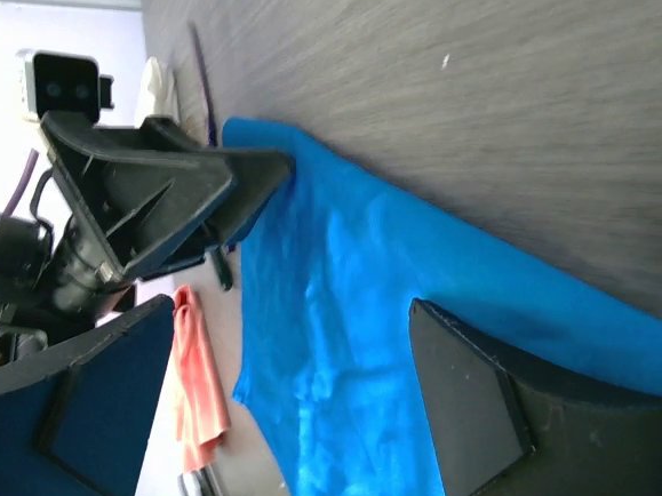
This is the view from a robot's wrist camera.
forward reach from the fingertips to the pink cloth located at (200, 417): 9.9cm
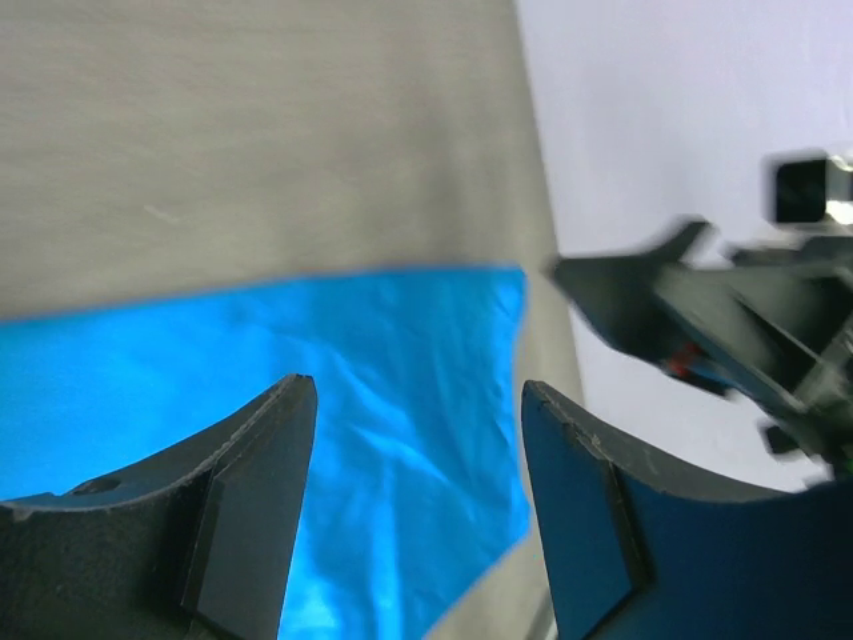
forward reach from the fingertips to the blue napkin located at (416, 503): 4.6cm
